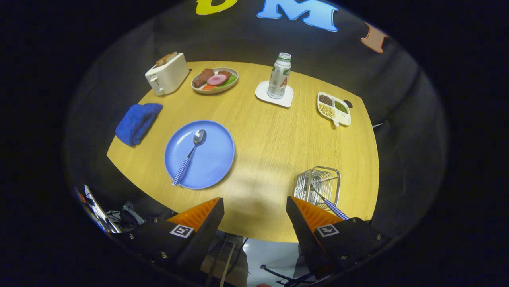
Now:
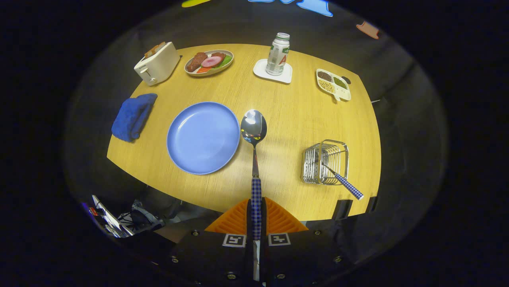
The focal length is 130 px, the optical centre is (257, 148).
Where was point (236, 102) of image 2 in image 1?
[234, 123]
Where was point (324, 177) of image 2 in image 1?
[315, 202]
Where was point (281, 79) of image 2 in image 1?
[281, 102]
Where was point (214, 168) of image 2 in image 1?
[205, 185]
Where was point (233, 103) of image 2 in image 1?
[231, 124]
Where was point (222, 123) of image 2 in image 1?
[218, 142]
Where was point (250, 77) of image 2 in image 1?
[251, 99]
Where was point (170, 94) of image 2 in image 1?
[174, 107]
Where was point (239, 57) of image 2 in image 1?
[244, 77]
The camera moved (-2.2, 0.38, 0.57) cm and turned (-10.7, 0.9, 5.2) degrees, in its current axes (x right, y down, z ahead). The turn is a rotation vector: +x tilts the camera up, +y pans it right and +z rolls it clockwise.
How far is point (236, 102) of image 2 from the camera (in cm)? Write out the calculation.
Same point in image 1: (234, 123)
Lens distortion: too large to triangulate
Depth ≈ 35.5 cm
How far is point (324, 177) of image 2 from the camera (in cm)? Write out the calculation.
Same point in image 1: (315, 202)
Lens distortion: too large to triangulate
Depth ≈ 29.4 cm
